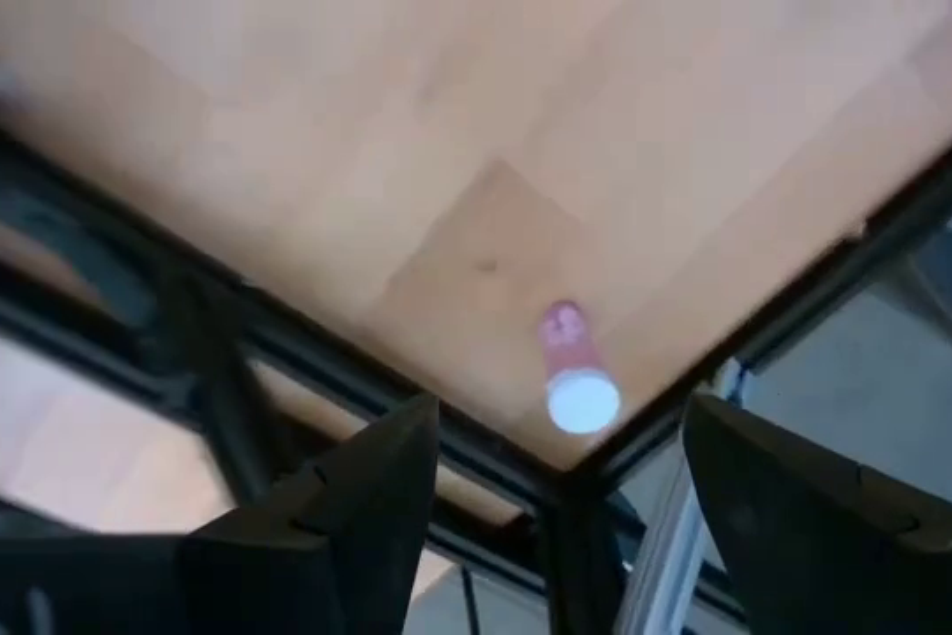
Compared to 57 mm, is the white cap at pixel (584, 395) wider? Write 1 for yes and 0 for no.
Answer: 0
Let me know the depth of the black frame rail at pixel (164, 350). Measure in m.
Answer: 0.208 m
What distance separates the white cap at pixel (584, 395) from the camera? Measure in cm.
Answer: 21.8 cm
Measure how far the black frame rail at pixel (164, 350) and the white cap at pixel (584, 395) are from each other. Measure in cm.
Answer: 15.6 cm
